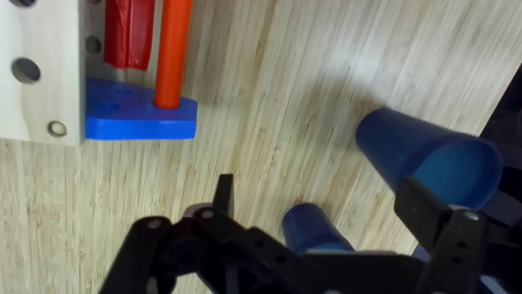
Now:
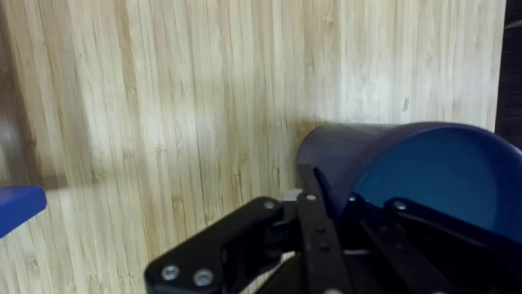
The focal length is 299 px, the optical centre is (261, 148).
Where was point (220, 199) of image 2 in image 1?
[289, 138]
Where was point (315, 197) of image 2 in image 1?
on the gripper
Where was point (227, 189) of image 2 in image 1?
[296, 133]
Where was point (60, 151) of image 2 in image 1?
[199, 77]
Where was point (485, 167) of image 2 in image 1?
[466, 168]
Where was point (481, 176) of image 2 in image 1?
[462, 172]
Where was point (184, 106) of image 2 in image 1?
[291, 70]
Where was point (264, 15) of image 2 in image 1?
[366, 23]
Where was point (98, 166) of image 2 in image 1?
[220, 94]
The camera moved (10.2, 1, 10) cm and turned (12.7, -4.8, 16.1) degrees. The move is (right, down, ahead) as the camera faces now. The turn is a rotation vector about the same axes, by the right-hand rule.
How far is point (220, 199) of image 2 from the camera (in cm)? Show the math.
Match in image 1: (289, 138)
Lens distortion: small
Corrected for the turn = (289, 138) rotated by (-12.7, 4.8, -16.1) degrees = (320, 193)
Shift in x = 320 - 220 = 100 px
Pixels from centre = 320 - 261 = 59 px
Depth = (focal length × move right - pixels from centre × move ahead) / shift = (299 × 10.2 - 59 × 10) / 100 = (3049.8 - 590) / 100 = 2459.8 / 100 = 24.6 cm
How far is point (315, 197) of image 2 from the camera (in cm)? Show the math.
Match in image 1: it moves with the camera, so can't triangulate
Depth ≈ 12.8 cm
